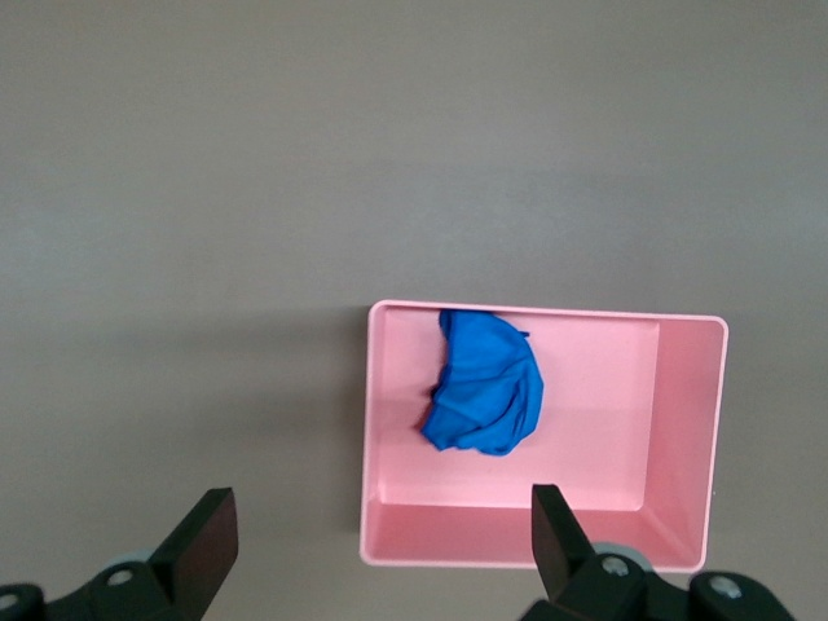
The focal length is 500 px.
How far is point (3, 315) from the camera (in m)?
0.522
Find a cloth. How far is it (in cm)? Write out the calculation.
Pixel: (485, 382)
Opposite edges: (440, 376), (541, 393)
Span in pixels = √((541 - 440)² + (393 - 376)²) = 102 px
True span ≈ 10.5 cm
Depth = focal length · true span / span in pixels = 500 · 10.5 / 102 = 51.5 cm
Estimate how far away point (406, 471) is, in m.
0.553
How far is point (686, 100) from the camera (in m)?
0.525
